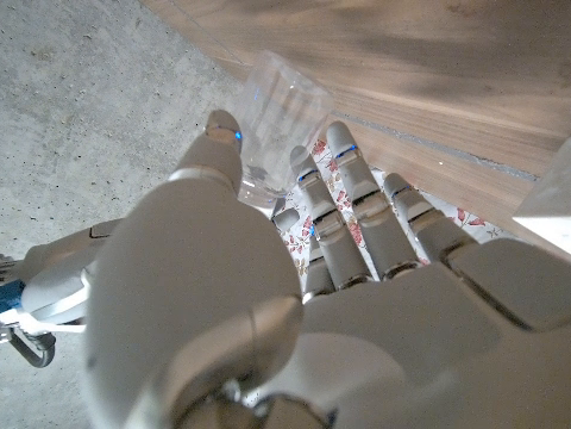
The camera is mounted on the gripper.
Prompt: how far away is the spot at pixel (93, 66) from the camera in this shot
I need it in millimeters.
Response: 582 millimeters

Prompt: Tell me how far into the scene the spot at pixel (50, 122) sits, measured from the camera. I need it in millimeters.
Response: 589 millimeters

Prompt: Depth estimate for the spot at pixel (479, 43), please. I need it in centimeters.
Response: 12.8 centimeters

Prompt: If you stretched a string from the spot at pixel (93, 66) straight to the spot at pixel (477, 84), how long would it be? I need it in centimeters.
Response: 69.9 centimeters

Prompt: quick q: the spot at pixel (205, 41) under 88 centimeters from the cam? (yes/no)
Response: yes

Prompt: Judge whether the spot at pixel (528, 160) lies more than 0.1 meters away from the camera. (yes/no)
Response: yes

